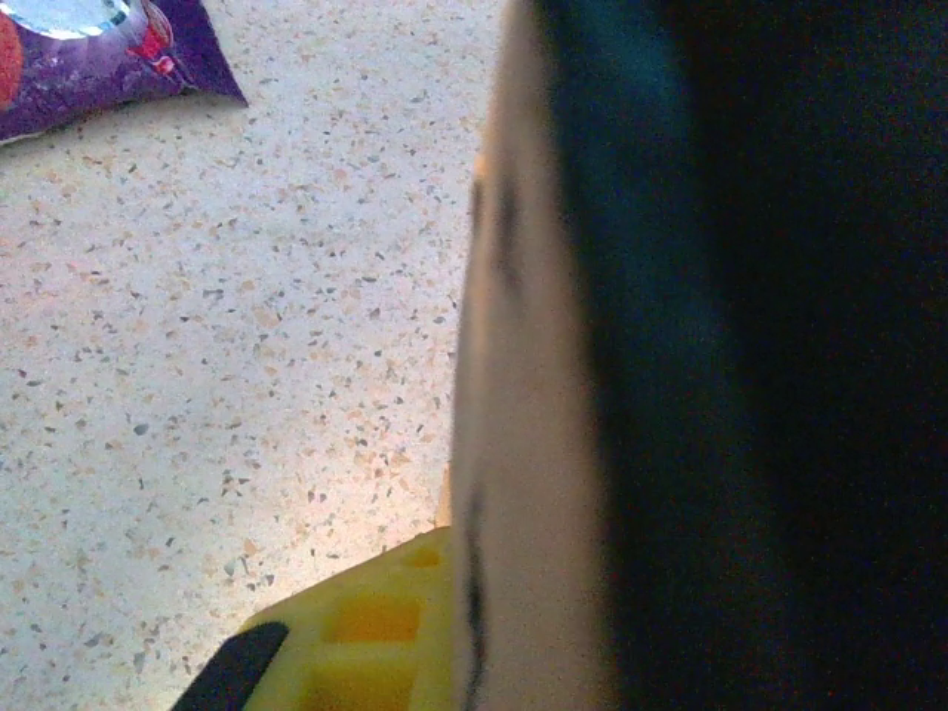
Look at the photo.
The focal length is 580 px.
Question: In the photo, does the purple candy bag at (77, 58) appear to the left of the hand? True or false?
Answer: True.

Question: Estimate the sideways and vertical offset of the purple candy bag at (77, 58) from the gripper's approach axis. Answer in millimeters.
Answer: 119 mm to the left / 74 mm up.

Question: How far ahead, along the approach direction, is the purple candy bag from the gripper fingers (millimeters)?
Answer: 118 mm.

